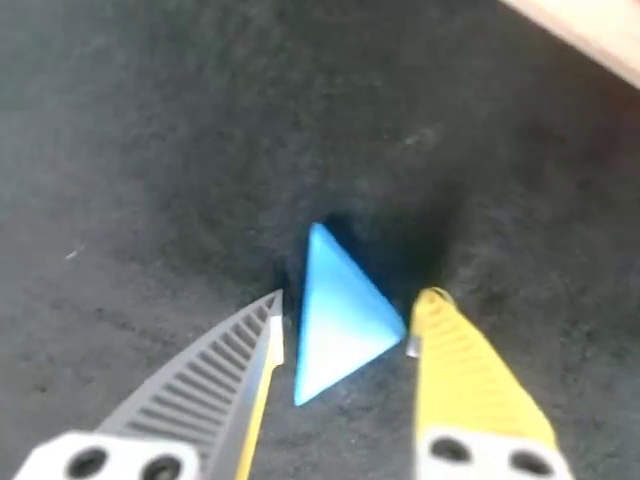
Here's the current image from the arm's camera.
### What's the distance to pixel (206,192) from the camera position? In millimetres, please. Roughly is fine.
125 millimetres

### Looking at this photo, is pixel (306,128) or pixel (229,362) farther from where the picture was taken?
pixel (306,128)

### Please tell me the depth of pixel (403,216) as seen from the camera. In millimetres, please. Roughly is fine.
127 millimetres

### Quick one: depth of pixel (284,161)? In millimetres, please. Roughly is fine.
121 millimetres

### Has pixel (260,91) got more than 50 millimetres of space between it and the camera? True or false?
true

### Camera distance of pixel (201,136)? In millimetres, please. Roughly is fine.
119 millimetres

